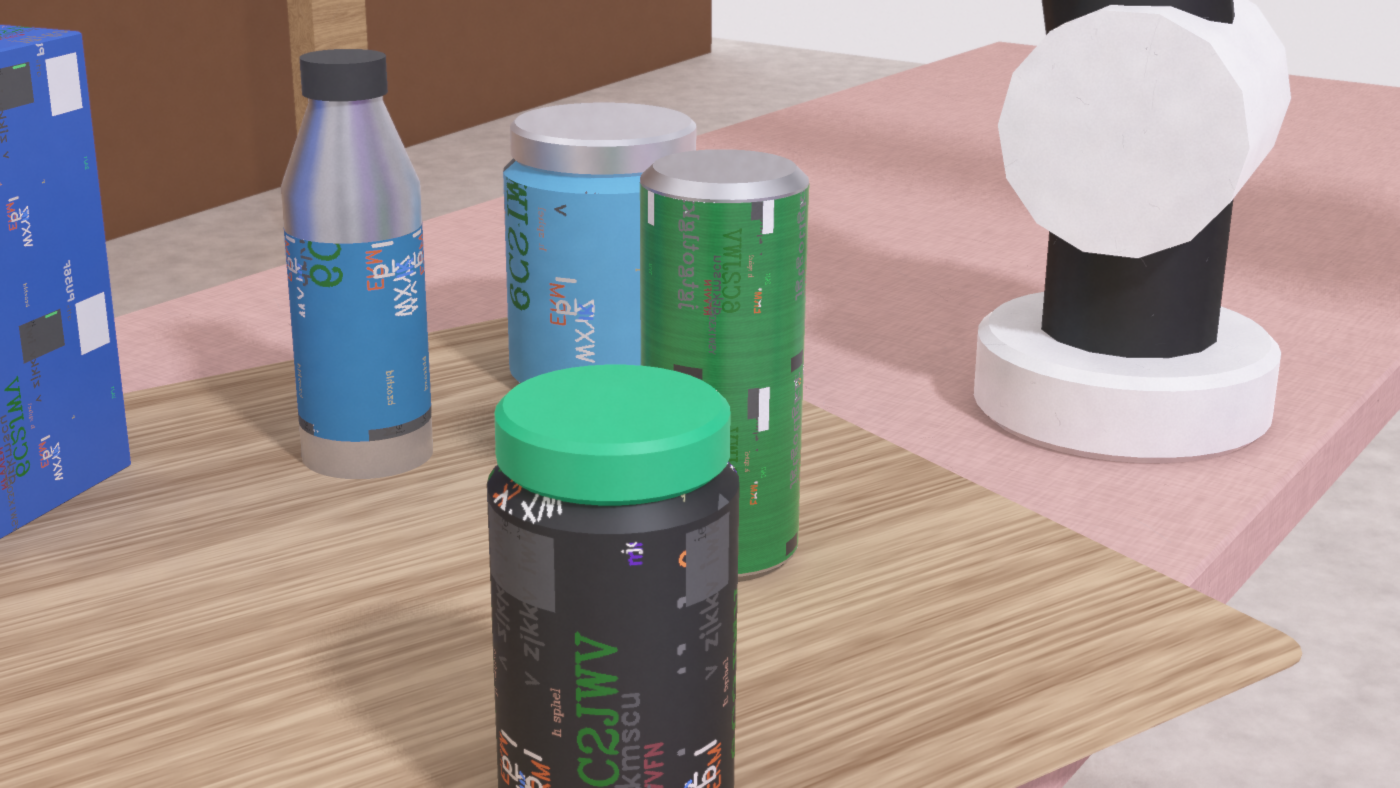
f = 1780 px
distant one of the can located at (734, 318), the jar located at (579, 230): jar
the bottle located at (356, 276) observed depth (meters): 0.632
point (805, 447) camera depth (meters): 0.691
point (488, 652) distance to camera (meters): 0.539
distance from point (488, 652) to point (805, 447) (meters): 0.194
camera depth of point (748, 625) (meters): 0.556
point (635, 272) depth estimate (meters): 0.705
